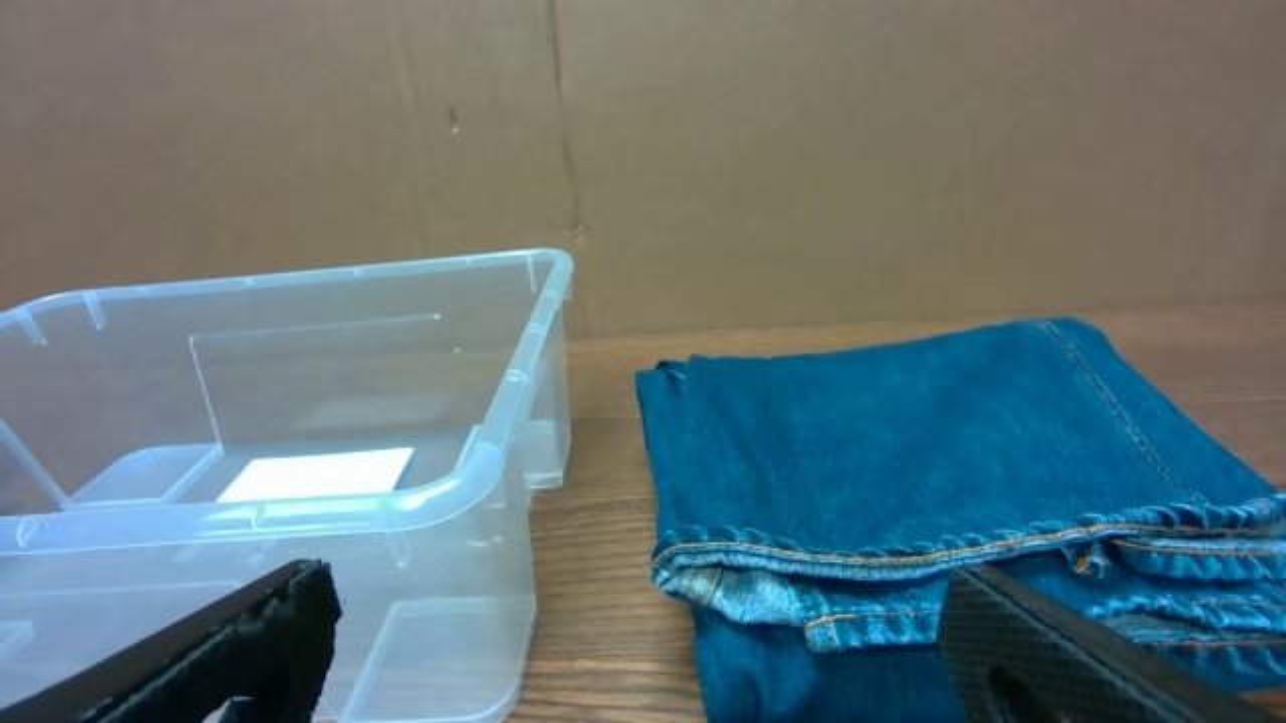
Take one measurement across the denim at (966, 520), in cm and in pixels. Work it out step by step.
True size ≈ 26.1 cm
Endpoints: (653, 552), (1272, 490)
Apparent size = √((1272 − 653)² + (552 − 490)²) = 622 px
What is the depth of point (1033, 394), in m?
0.347
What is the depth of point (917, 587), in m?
0.255
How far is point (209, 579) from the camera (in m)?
0.222
